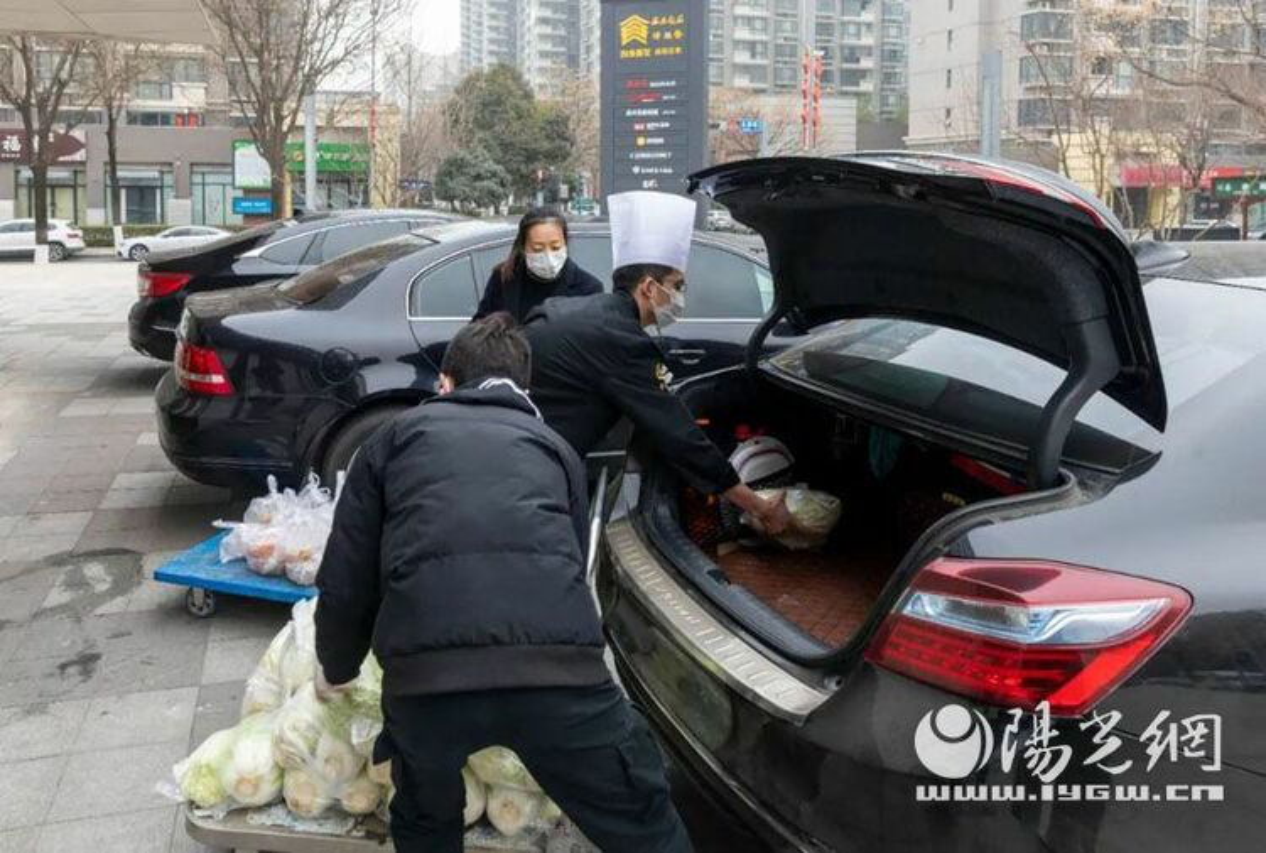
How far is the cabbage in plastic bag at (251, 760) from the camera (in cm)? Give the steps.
Edges: (249, 716), (259, 807)
Real span ≈ 22.6 cm
Span in the image = √((259 - 249)² + (807 - 716)²) = 92 px
Focal length ≈ 1230 px
Distance from the camera = focal length × real span / span in the image = 1230 × 22.6 / 92 = 302.2 cm
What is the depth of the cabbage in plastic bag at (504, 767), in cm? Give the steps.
Edges: (468, 758), (541, 791)
Real span ≈ 19.1 cm
Span in the image = √((541 - 468)² + (791 - 758)²) = 80 px
Distance from the camera = focal length × real span / span in the image = 1230 × 19.1 / 80 = 293.7 cm
